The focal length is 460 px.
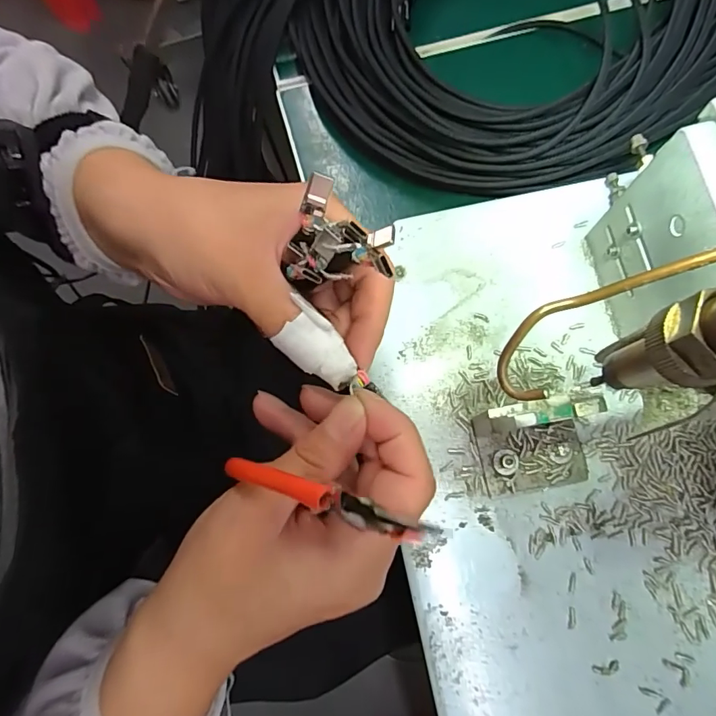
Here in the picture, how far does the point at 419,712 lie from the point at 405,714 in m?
0.026

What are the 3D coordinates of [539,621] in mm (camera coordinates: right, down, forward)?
(85, 123, 207)

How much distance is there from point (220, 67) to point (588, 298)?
1.006 feet

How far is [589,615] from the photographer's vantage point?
0.206 m

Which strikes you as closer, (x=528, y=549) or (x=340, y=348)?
(x=340, y=348)

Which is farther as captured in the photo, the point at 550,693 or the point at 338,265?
the point at 550,693

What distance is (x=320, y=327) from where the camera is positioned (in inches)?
6.65

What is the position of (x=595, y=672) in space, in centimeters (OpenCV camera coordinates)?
(10.8, 14.3, 20.0)

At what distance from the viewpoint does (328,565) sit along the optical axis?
0.471ft

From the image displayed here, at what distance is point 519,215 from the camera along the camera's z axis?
9.99 inches

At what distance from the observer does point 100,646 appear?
7.99 inches

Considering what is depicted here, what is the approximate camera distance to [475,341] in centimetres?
23.8

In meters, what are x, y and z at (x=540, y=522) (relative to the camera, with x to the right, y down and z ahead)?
(0.089, 0.079, 0.216)

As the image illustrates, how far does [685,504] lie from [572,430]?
0.209 ft

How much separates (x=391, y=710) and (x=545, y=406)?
88.7 cm

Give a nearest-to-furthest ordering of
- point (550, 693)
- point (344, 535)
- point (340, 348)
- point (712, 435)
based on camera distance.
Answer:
1. point (344, 535)
2. point (340, 348)
3. point (550, 693)
4. point (712, 435)

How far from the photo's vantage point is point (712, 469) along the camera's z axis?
0.215 metres

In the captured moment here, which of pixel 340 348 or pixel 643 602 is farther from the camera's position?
pixel 643 602

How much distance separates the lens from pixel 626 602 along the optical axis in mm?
206

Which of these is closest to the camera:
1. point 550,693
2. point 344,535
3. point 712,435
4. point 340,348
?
point 344,535

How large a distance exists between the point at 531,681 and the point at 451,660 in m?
0.037

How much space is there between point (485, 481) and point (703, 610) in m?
0.115

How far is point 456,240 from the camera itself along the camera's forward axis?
0.251 metres
